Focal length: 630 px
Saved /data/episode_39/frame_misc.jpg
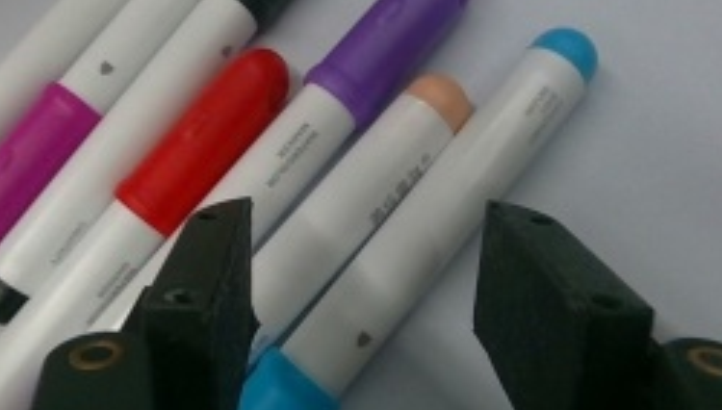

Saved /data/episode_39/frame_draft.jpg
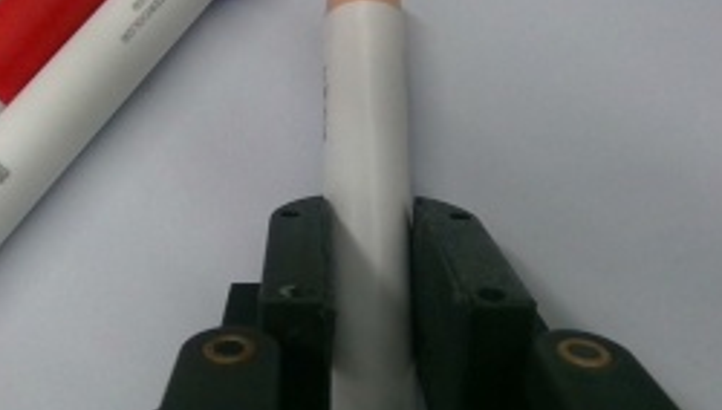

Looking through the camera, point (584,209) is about 4.7 inches away.
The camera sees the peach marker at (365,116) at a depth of 3.8 inches.
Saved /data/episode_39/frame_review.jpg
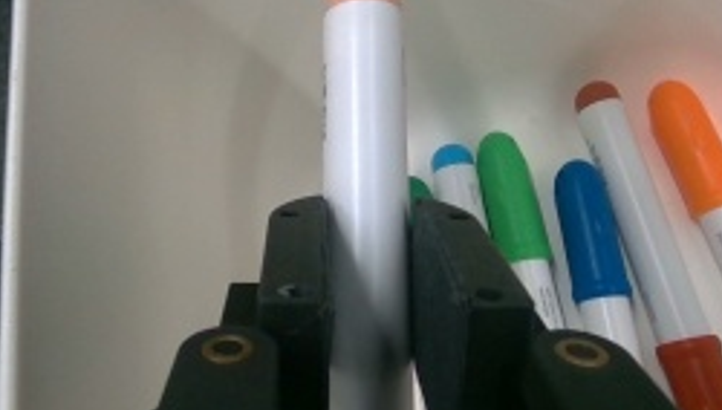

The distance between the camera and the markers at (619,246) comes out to 8.0 inches.
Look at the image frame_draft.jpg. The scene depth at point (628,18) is 5.2 inches.
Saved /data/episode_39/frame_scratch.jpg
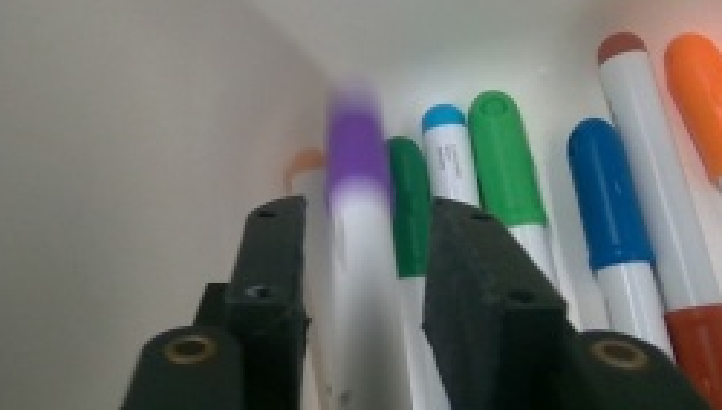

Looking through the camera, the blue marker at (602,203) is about 7.5 inches away.
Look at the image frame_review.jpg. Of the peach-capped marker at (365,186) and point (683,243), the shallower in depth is the peach-capped marker at (365,186).
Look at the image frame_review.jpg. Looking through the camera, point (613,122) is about 8.6 inches away.
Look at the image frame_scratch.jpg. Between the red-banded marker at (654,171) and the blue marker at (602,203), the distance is 0.7 inches.
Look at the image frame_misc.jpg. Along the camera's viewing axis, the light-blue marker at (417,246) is 4.9 inches out.
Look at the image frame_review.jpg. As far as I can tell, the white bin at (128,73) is 4.8 inches from the camera.
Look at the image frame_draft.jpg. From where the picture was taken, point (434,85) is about 5.0 inches away.
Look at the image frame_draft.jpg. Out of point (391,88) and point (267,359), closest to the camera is point (267,359).
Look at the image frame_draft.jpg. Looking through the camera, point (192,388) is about 2.4 inches away.
